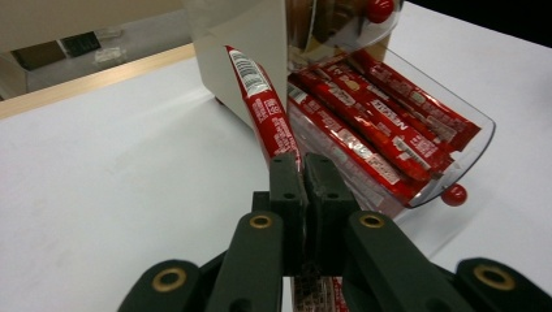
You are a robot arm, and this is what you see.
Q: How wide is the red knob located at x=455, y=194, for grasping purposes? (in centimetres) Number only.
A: 1.6
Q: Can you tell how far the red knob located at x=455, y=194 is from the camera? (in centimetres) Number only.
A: 20.3
